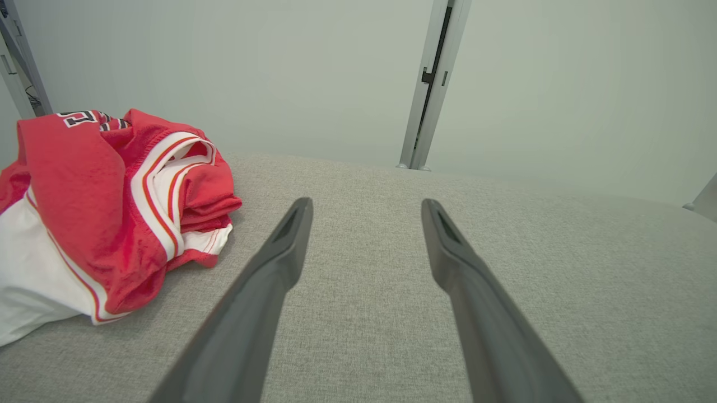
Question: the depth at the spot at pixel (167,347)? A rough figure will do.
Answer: 0.18m

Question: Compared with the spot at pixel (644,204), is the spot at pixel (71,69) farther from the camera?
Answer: yes

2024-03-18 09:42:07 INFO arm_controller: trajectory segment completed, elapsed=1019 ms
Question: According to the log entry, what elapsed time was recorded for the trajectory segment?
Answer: The recorded elapsed time was 1019 ms.

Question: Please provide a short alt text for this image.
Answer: Robot gripper facing a crumpled red and white garment

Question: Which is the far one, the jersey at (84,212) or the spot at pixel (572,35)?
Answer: the spot at pixel (572,35)

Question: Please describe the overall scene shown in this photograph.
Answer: A crumpled red and white garment with striped trim lies on the left side of a grey, fabric-like surface. Two dark grey gripper fingers extend into view from the bottom edge. Pale panels and metal framing stand in the background.

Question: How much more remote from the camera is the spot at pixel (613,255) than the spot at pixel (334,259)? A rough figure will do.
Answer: 0.05m

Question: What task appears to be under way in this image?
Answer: The gripper appears to be set up for handling the crumpled garment, although it is not holding it.

